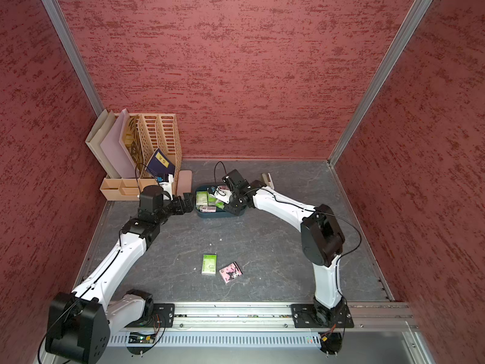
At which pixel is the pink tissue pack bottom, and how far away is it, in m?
(233, 270), 0.827 m
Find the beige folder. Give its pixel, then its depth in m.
(98, 134), 0.904 m
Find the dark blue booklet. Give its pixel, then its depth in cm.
(159, 165), 106.8 cm
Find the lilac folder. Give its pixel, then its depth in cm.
(111, 145), 92.0 cm
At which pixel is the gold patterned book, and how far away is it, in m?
(131, 140), 1.018 m
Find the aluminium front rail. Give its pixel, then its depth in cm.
(382, 315), 77.5 cm
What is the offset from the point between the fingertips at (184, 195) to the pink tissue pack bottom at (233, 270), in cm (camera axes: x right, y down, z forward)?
18.4, 28.3, -0.2
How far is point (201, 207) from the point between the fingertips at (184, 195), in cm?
16.9
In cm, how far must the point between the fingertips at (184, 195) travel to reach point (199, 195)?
17.7
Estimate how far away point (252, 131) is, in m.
1.123
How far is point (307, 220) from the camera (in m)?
0.526
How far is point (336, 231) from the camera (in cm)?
54.5
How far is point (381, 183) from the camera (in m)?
0.910
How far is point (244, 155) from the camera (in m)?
1.259
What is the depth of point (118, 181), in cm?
101.6
